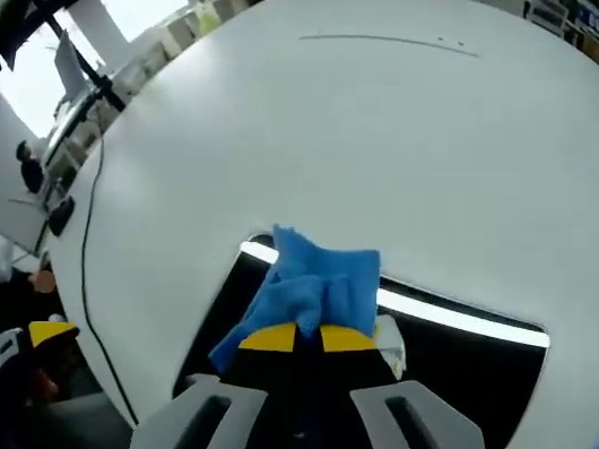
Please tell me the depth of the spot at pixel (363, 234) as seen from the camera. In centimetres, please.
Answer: Somewhere near 14.9 cm.
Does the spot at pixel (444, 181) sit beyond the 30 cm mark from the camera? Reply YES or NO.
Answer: NO.
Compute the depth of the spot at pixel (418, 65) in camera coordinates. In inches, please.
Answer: The depth is 8.4 in.
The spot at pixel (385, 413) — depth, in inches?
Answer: It's about 1.9 in away.
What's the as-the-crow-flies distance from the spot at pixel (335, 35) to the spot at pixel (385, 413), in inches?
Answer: Just about 17.2 in.
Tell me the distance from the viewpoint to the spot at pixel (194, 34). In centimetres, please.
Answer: Looks like 289.3 cm.
